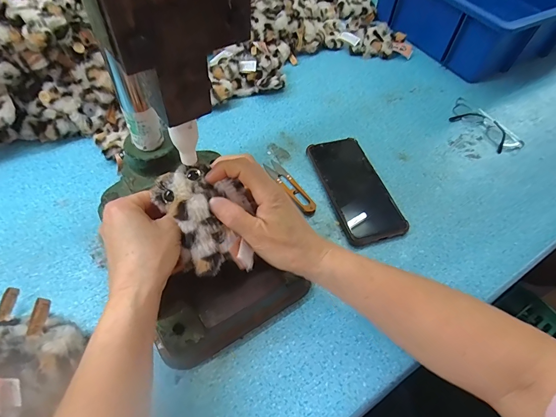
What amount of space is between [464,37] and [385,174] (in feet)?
1.046

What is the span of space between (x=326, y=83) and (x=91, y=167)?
397 millimetres

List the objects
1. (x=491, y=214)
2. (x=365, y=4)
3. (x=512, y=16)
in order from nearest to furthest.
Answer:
(x=491, y=214)
(x=365, y=4)
(x=512, y=16)

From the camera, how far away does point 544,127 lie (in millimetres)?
555

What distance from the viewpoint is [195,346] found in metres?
0.300

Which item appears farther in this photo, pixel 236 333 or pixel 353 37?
pixel 353 37

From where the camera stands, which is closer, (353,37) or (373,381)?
(373,381)

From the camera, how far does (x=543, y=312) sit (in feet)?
1.732

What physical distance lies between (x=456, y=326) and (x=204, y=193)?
0.229 metres

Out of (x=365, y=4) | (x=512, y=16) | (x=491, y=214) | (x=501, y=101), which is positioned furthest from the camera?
(x=512, y=16)

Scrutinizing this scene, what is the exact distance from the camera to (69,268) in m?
0.360

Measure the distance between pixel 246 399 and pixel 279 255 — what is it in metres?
0.134

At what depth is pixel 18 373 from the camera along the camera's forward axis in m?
0.252

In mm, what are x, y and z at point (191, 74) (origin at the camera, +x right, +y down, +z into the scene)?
(-52, -81, 201)

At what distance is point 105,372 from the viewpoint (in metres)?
0.210

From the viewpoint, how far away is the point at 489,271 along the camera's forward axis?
1.280 feet

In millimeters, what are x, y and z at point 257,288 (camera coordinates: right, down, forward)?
(-19, 76, 317)

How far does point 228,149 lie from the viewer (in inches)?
19.01

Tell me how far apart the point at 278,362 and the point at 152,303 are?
0.141 m

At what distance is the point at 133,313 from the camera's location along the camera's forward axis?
0.750 ft

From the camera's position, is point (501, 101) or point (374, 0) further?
point (374, 0)

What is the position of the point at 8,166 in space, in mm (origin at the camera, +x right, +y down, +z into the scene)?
(-348, -55, 433)

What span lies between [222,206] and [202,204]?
0.016m
